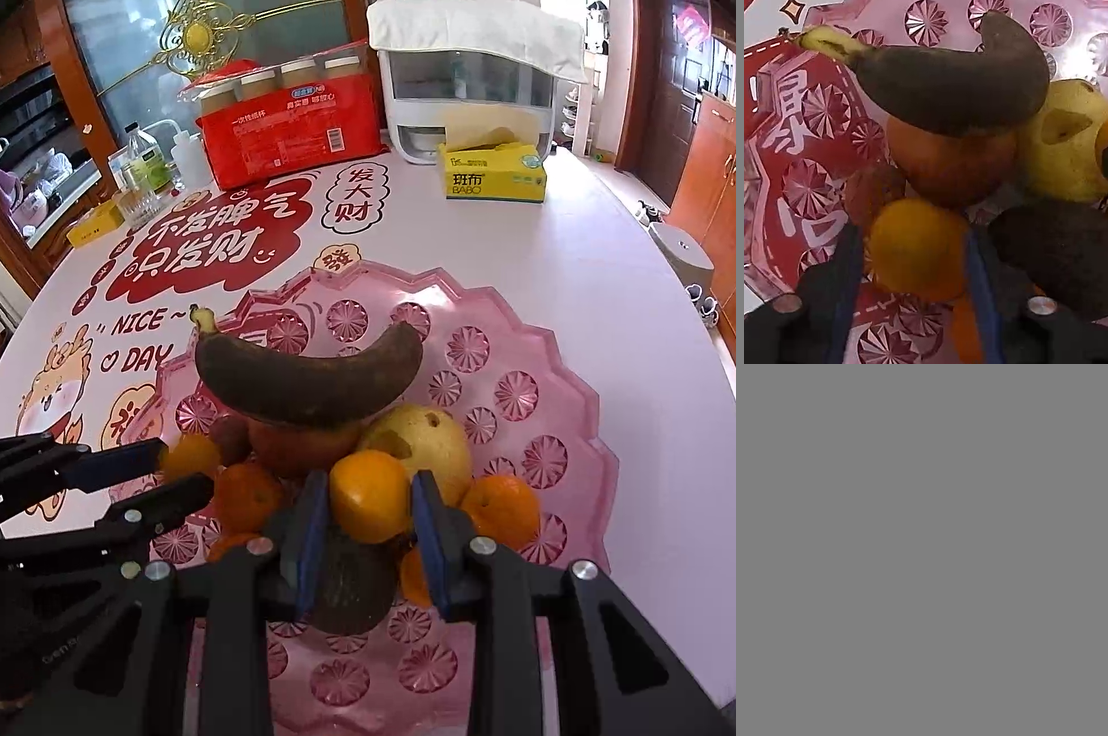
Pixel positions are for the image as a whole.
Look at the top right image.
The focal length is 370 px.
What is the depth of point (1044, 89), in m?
0.160
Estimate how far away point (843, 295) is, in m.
0.084
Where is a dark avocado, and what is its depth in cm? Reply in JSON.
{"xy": [1067, 258], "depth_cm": 14.6}
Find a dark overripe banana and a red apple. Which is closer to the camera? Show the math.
Dark overripe banana: pixel (959, 90), depth ≈ 12.8 cm
Red apple: pixel (953, 157), depth ≈ 16.2 cm
Comparison: 12.8 < 16.2
Closer to the camera: dark overripe banana
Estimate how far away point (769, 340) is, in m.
0.063
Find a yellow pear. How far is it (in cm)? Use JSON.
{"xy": [1067, 144], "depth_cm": 17.0}
